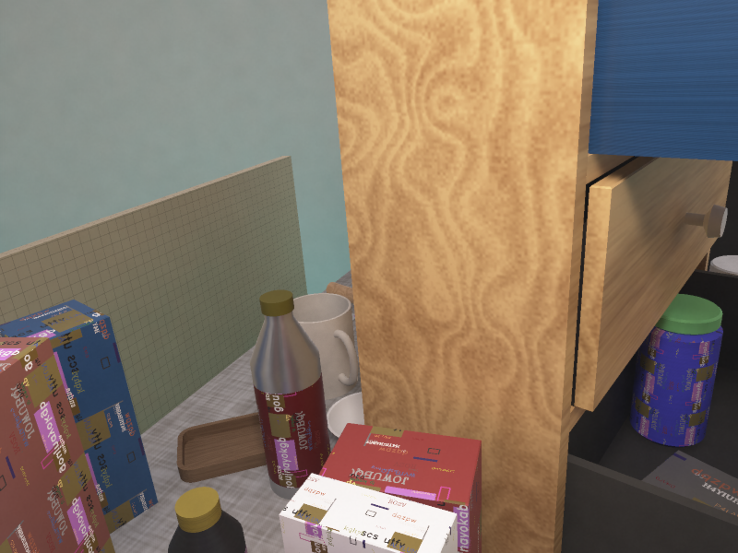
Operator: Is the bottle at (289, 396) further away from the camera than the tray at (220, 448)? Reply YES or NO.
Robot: NO
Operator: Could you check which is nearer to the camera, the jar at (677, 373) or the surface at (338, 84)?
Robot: the surface at (338, 84)
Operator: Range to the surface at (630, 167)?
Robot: around 0.357 m
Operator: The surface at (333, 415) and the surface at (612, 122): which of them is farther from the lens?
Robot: the surface at (333, 415)
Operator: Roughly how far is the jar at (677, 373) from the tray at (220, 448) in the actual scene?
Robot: around 0.477 m
